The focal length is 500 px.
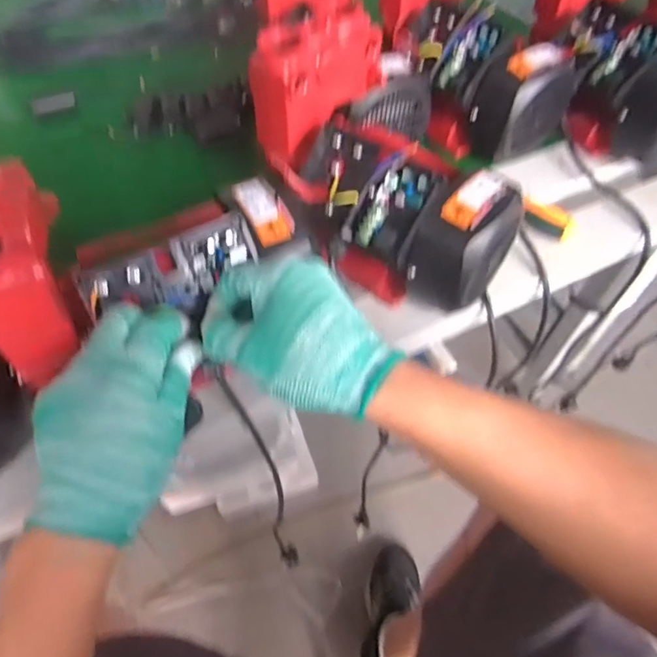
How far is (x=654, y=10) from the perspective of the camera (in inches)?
25.78

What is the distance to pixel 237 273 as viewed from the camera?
1.087 feet

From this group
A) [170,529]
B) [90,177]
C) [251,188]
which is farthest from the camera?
[170,529]

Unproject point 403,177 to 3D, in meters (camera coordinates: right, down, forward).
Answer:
(0.062, -0.126, 0.417)

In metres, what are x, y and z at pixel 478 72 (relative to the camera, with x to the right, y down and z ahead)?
(0.167, -0.287, 0.559)

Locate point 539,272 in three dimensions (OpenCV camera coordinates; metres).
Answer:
(0.220, -0.059, 0.529)

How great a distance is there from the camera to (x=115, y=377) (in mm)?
288

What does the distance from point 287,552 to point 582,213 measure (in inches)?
29.61

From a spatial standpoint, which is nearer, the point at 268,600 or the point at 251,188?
the point at 251,188

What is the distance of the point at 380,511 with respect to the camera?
1.071 m

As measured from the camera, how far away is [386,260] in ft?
1.438

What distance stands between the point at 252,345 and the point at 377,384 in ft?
0.261

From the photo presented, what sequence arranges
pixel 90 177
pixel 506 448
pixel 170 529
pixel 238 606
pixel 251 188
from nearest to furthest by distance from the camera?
pixel 506 448, pixel 251 188, pixel 90 177, pixel 238 606, pixel 170 529

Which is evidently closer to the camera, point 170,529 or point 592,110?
point 592,110

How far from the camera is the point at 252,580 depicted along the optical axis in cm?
99.1

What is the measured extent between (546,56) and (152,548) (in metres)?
1.099

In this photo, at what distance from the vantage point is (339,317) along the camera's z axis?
0.301 metres

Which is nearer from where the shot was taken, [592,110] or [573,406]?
[592,110]

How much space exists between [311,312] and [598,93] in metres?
0.499

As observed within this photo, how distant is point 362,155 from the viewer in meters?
0.446

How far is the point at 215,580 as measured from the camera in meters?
1.004

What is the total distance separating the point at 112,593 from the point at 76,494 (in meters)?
0.894

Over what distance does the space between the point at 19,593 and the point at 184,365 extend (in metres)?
0.153
